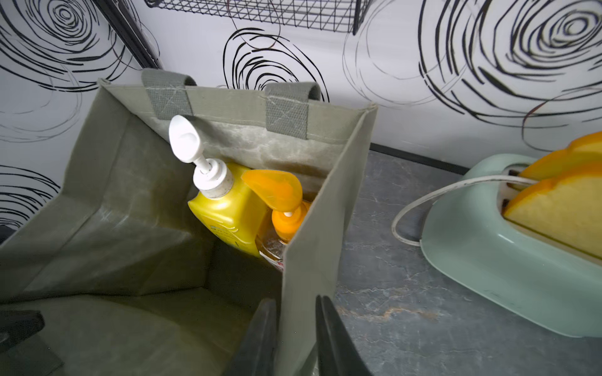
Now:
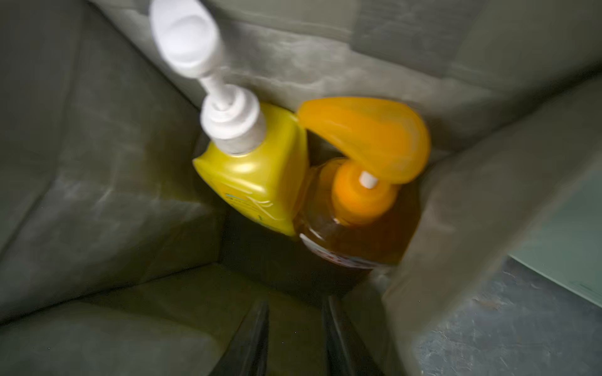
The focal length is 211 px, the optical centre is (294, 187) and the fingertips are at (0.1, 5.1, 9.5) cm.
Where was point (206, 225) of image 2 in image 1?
[194, 252]
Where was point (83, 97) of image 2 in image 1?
[120, 163]
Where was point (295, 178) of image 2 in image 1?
[257, 214]
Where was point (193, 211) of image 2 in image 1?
[183, 237]
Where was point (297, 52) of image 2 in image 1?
[243, 133]
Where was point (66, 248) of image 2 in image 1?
[94, 251]
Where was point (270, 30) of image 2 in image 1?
[228, 124]
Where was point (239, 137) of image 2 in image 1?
[215, 188]
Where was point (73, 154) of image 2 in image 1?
[110, 195]
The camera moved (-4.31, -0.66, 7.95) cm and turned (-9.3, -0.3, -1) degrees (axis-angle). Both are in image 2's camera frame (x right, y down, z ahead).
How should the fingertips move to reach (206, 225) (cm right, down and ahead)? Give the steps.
Match in image 1: (194, 252)
Lens distortion: small, but non-square pixels can throw off triangulation
Depth ≈ 25.1 cm
Right of the camera ≈ -10.5 cm
Down from the camera ≈ 4.3 cm
Offset = (right, down, depth) − fingertips = (-10.5, 4.3, 25.1) − (0.1, 5.1, 9.5) = (-10.6, -0.8, 15.6) cm
Between the fingers? no
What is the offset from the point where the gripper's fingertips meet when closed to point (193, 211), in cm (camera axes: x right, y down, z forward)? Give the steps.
Match in image 1: (183, 237)
Lens distortion: small, but non-square pixels can throw off triangulation
Depth ≈ 21.5 cm
Right of the camera = (x − centre x) × depth ÷ focal length = (193 − 294) × 21.5 ÷ 211 = -10.3 cm
Down from the camera = (y − centre y) × depth ÷ focal length = (211 − 187) × 21.5 ÷ 211 = 2.4 cm
Offset = (right, down, depth) − fingertips = (-10.3, 2.4, 21.5) − (0.1, 5.1, 9.5) = (-10.4, -2.7, 12.0) cm
Between the fingers? no
